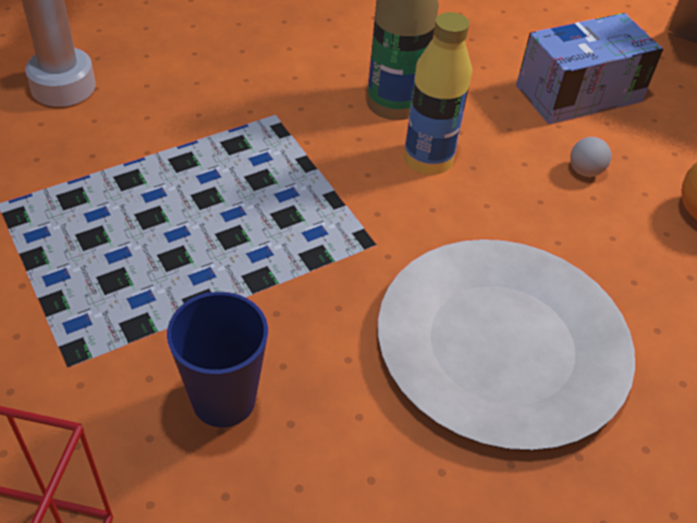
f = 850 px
The plate at pixel (506,344) lies at a distance from the bottle at pixel (439,97) of about 237 millimeters.
Out of the cup at pixel (216,345) and the bottle at pixel (439,97), the one further from the camera is the bottle.
The surface at (582,163) and the cup at pixel (216,345) are 418 millimeters apart.
